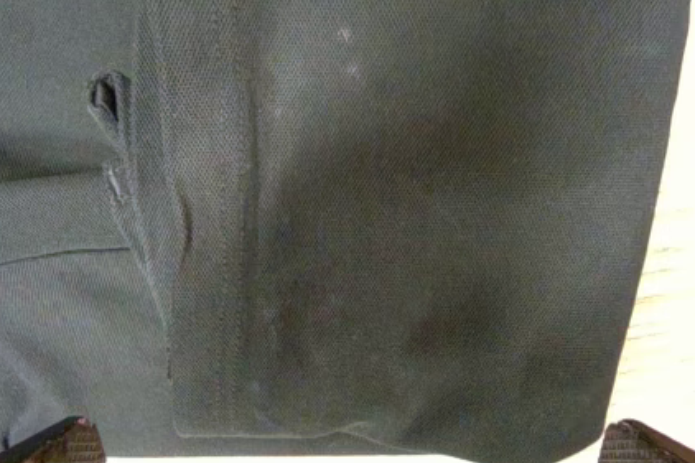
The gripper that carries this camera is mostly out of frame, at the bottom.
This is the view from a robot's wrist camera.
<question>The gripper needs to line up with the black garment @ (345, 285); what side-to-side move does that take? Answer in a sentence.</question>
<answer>The left/right gap between the gripper fingers and the black garment measures 2 mm to the left.</answer>
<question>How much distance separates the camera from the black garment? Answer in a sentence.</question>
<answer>Along the camera's viewing axis, the black garment is 169 mm out.</answer>
